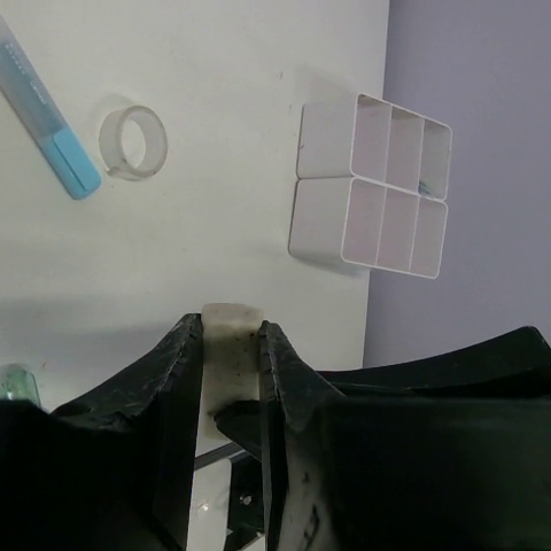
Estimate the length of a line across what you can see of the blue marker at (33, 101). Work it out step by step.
True span ~ 2.2 cm
Opposite edges: (17, 112), (48, 92)
Span in the image = sqrt((48 - 17)**2 + (112 - 92)**2) = 37 px
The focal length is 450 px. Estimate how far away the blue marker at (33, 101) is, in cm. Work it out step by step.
Depth = focal length * true span / span in the image = 450 * 2.2 / 37 = 26.8 cm
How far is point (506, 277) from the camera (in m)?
0.656
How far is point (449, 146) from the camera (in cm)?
56.6
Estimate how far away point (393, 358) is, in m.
0.755
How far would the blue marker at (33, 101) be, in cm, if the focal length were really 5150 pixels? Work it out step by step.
Depth = focal length * true span / span in the image = 5150 * 2.2 / 37 = 306.2 cm
